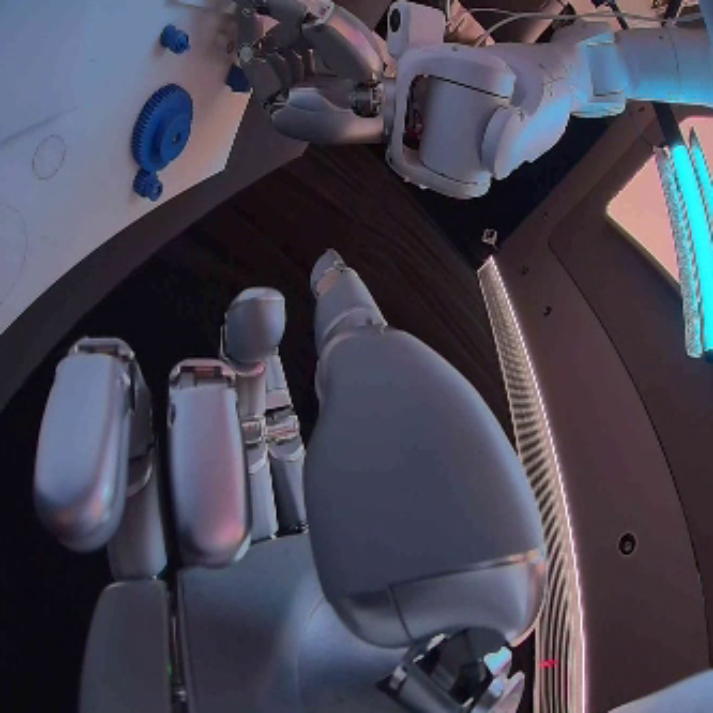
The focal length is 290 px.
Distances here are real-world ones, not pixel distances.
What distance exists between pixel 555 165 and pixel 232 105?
347.0 cm

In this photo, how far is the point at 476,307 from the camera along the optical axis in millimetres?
2273

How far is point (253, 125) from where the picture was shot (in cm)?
34.1

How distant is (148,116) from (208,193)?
0.220m

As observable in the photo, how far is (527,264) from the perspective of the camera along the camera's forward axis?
2.381m

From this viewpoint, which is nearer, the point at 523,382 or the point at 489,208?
the point at 523,382

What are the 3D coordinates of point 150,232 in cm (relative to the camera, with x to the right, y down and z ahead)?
(-22.8, -11.5, 26.1)

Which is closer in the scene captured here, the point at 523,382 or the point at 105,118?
the point at 105,118

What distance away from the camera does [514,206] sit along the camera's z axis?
2709 mm

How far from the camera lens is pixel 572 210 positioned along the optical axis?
214.2 cm

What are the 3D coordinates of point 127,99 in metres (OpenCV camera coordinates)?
(-0.147, -0.140, 0.124)

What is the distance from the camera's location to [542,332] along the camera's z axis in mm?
1873

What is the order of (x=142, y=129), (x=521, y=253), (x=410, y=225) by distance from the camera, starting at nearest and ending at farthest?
(x=142, y=129), (x=410, y=225), (x=521, y=253)

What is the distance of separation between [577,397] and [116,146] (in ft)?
6.416

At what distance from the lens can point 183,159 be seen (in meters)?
0.232

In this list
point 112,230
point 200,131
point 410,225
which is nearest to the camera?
point 112,230

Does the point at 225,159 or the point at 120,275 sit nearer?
the point at 120,275

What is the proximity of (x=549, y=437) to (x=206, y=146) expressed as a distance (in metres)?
1.802

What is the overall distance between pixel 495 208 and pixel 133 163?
324.7 cm

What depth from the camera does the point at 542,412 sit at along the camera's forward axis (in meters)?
1.546

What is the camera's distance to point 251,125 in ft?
1.102

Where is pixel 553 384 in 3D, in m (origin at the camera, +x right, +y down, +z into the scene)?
(1.243, 0.133, 1.598)

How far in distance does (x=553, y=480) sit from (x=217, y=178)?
5.606 ft
